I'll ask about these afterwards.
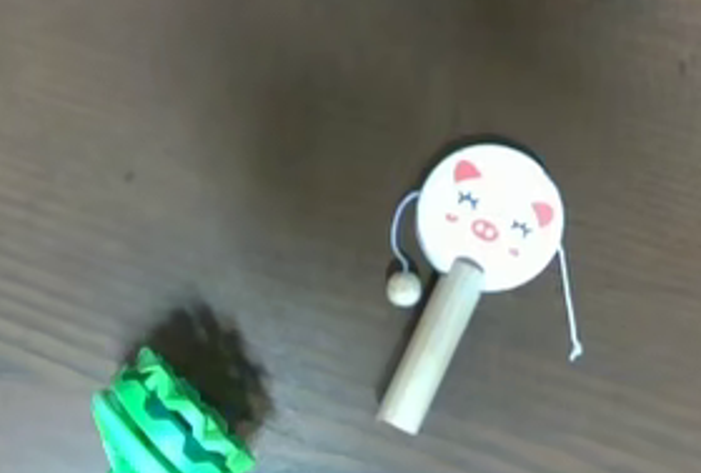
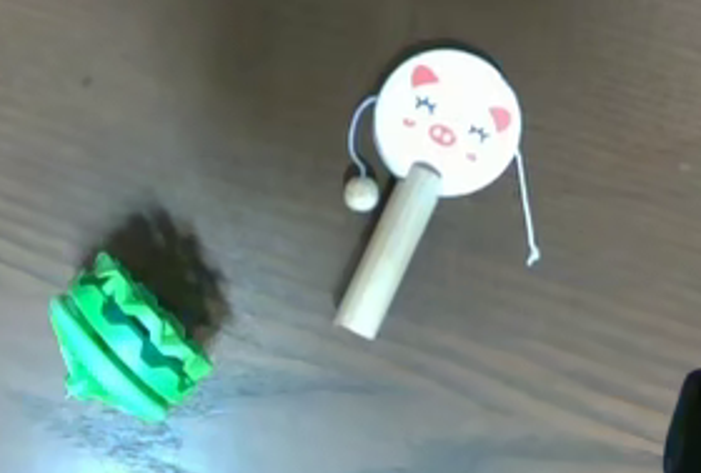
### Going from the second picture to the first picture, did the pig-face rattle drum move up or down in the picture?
Down.

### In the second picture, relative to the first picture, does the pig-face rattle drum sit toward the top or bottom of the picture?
Top.

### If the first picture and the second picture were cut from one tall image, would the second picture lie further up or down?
Down.

